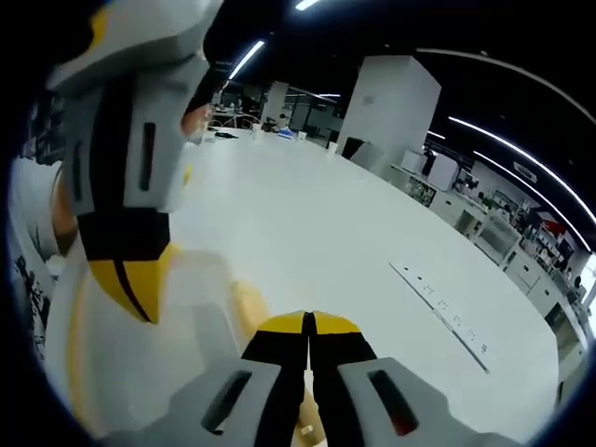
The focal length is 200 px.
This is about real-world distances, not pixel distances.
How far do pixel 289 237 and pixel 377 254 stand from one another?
17.5 centimetres

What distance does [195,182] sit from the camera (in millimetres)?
427

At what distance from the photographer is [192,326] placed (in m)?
0.155

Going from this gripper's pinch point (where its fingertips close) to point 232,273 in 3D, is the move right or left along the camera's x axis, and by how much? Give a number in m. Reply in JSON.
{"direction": "left", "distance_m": 0.110}

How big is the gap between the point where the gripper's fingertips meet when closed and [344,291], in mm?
144

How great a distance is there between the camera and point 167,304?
163 mm

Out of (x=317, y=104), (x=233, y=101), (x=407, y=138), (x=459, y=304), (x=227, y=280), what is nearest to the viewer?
(x=227, y=280)

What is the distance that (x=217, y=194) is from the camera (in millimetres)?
403

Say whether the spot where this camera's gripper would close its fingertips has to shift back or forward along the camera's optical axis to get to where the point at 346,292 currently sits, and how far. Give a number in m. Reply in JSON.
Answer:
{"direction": "forward", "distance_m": 0.134}

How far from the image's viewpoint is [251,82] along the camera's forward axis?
4.462 meters

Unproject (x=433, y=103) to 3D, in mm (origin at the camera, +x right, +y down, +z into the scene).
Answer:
(2258, -2248, 2503)

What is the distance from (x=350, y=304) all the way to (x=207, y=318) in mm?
179

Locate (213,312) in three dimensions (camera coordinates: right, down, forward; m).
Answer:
(-0.102, 0.091, 0.179)

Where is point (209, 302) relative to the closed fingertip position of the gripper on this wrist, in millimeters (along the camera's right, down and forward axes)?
(-123, 28, 60)

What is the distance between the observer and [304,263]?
0.963 ft

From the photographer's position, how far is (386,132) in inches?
102.59

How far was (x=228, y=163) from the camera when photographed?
1.984ft

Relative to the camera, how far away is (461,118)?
3.017 m

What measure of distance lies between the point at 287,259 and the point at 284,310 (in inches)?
3.63

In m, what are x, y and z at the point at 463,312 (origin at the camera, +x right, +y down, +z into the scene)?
(0.300, 0.166, 0.268)

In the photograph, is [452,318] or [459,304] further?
[459,304]

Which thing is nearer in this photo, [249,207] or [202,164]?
[249,207]

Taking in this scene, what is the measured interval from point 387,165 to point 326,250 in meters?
2.995

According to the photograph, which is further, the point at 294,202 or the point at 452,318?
the point at 294,202

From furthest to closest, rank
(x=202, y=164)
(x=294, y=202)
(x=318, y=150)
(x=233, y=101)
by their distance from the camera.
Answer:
(x=233, y=101)
(x=318, y=150)
(x=202, y=164)
(x=294, y=202)

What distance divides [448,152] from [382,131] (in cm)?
335.8

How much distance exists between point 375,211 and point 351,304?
393mm
